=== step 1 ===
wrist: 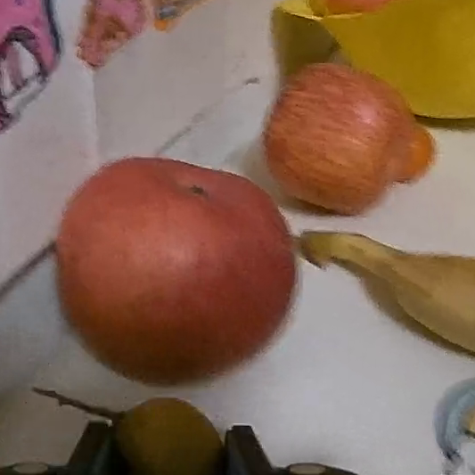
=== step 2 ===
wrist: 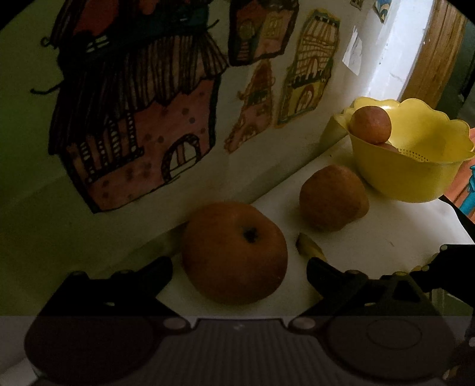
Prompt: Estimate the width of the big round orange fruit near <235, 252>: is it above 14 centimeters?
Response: no

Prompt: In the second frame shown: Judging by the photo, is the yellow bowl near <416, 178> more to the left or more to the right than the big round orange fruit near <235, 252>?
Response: right

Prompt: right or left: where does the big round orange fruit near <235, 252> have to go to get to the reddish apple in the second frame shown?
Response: right

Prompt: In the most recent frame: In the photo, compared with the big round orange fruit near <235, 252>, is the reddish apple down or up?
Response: up

